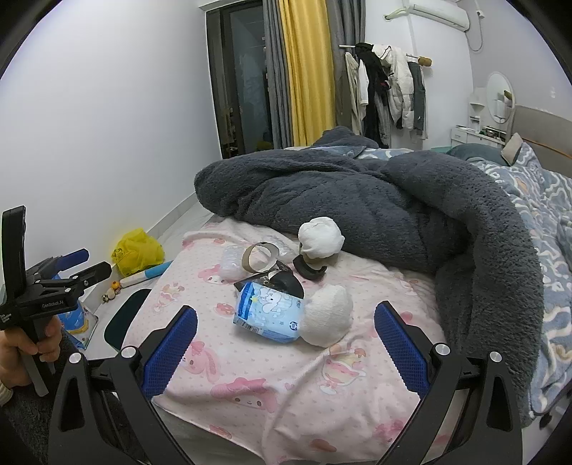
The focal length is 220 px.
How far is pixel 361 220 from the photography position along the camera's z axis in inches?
13.43

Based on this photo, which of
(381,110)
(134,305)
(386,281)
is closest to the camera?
(386,281)

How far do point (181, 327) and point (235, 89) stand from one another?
104.64 inches

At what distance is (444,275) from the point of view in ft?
0.797

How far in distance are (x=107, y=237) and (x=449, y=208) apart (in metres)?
1.433

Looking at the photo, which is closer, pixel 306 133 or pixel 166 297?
pixel 166 297

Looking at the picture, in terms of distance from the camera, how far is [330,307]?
0.657 feet

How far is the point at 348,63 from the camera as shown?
131.8cm

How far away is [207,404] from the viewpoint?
6.97 inches

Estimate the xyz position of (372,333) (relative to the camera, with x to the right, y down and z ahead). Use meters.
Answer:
(0.101, 0.106, 0.224)

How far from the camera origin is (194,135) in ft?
5.948

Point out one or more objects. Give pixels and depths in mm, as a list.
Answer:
- blue-and-white tissue packet (266, 313): 227 mm

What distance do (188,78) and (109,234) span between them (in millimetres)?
1601

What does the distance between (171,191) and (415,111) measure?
223.8 cm

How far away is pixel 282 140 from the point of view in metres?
1.960

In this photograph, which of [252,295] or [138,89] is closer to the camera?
[252,295]

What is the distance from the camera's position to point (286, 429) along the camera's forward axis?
15.8cm

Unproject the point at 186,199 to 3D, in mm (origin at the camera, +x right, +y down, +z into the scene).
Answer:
(-870, -368, 1780)
